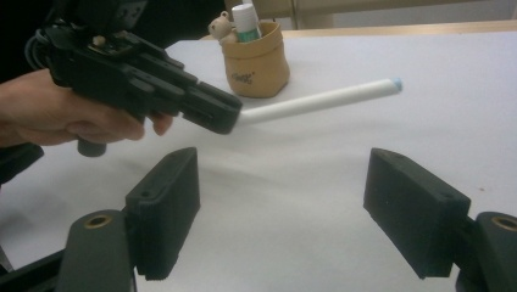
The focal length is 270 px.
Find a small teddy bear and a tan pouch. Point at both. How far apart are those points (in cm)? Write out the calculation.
Small teddy bear: at (221, 32), depth ≈ 31.5 cm
Tan pouch: at (255, 62), depth ≈ 31.7 cm
Difference in the image plane ≈ 5.4 cm
Depth difference = 31.7 − 31.5 = 0.2 cm
Straight-line distance = √(difference in the image plane² + depth difference²) = √(5.4² + 0.2²) = 5.4 cm
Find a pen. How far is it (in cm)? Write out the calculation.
Position in the image: (381, 88)
Edges: (238, 119), (401, 84)
Span in the image = √((401 − 238)² + (119 − 84)²) = 167 px
Real span ≈ 12.3 cm
Depth = focal length × real span / span in the image = 270 × 12.3 / 167 = 19.9 cm
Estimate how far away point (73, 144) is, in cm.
38.0
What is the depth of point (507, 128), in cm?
21.8
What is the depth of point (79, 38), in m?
0.18
